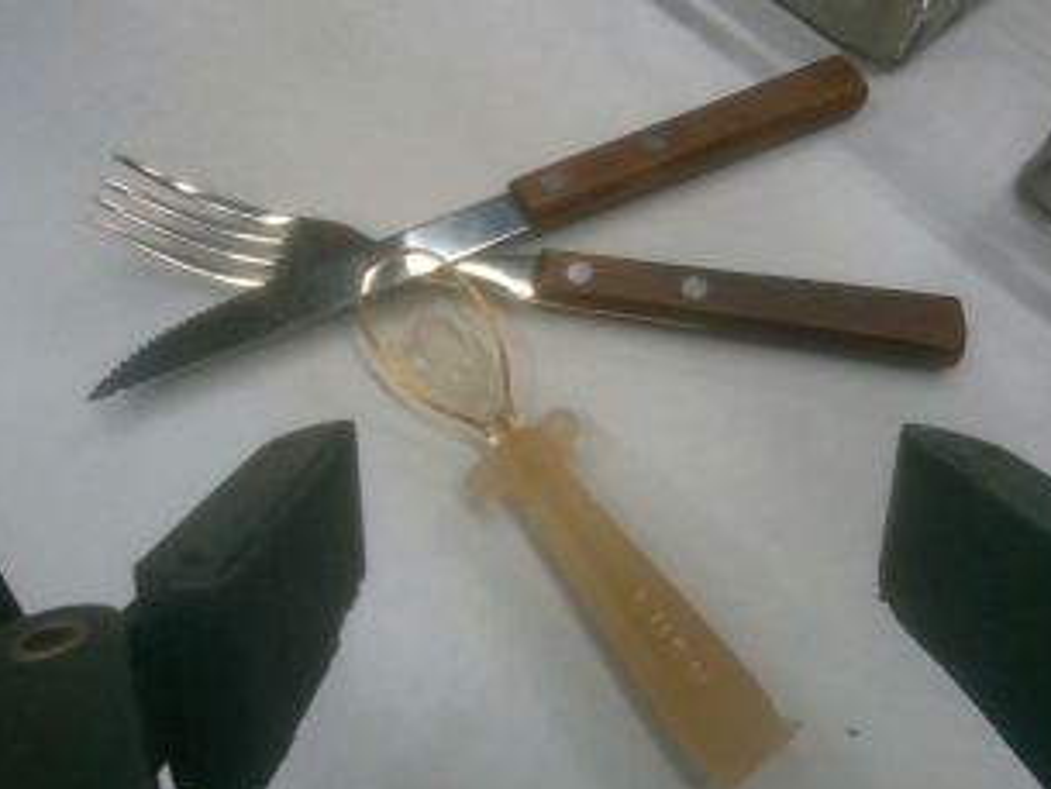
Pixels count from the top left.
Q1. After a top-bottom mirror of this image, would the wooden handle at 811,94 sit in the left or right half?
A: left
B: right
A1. B

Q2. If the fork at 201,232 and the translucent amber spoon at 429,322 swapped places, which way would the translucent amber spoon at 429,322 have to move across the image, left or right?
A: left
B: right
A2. A

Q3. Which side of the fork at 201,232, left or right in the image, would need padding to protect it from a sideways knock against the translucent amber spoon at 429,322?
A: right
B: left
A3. A

